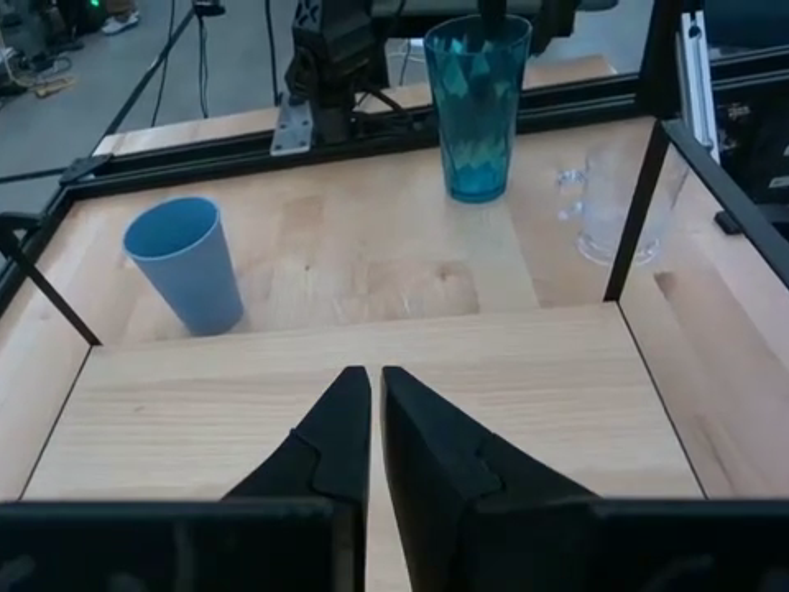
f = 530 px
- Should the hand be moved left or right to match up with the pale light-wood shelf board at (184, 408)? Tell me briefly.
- Left, judging by the image.
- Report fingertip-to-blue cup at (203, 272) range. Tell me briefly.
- The fingertips are 33.6 centimeters from the blue cup at (203, 272).
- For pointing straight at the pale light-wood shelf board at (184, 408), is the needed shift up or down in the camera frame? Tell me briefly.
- Go down.
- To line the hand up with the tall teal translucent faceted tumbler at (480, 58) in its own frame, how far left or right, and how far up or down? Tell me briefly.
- The gripper should go 11.6 centimeters right and 9.5 centimeters up.
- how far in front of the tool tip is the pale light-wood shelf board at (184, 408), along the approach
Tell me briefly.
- 22.9 centimeters.
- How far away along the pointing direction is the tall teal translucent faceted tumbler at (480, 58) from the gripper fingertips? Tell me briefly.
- 38.3 centimeters.
